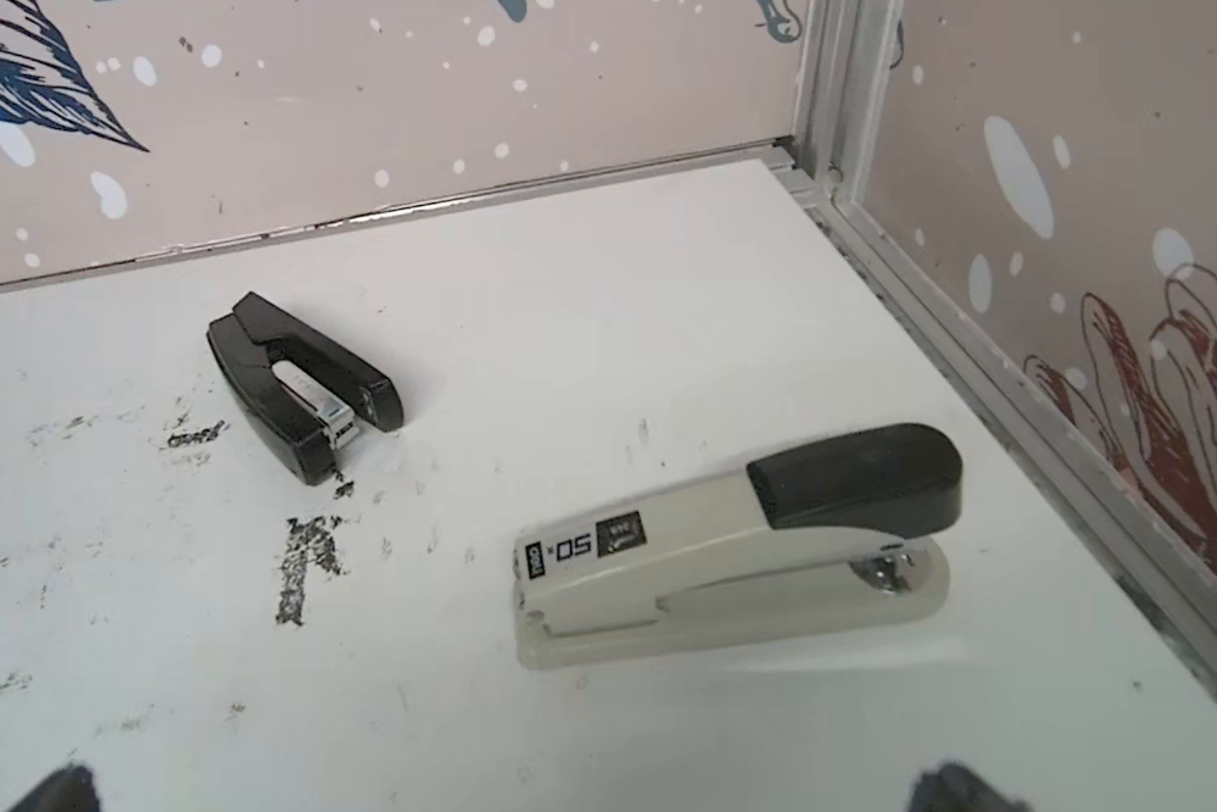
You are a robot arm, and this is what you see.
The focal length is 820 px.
**Question:** Is the pale stapler seen at column 786, row 549's width bigger than 5 in?
**Answer:** Nope

**Question:** how far away is the pale stapler seen at column 786, row 549 from the camera in this shot
Give it in inches.
**Answer:** About 10.3 in

**Question:** What is the length of the pale stapler seen at column 786, row 549 at its widest or tallest, whichever is longer (inches)?
**Answer:** About 5.6 in

